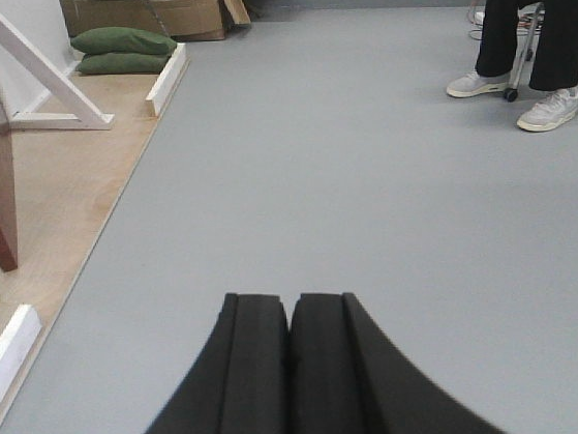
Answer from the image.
Of the two, the surface at (x=402, y=9) and the surface at (x=234, y=145), the one nearest the camera is the surface at (x=234, y=145).
Along the camera's viewing axis, the surface at (x=529, y=92) is 226cm out.
The distance from the camera to the surface at (x=400, y=187) exceeds that to the surface at (x=166, y=283) by 33cm.
Between the surface at (x=371, y=90) and the surface at (x=438, y=432), the greater distance from the camera belongs to the surface at (x=371, y=90).
The estimated distance from the surface at (x=166, y=283) to the surface at (x=400, y=187) is 82cm.
The 3D distance between the surface at (x=371, y=90) and the surface at (x=438, y=432) comes to 235cm.
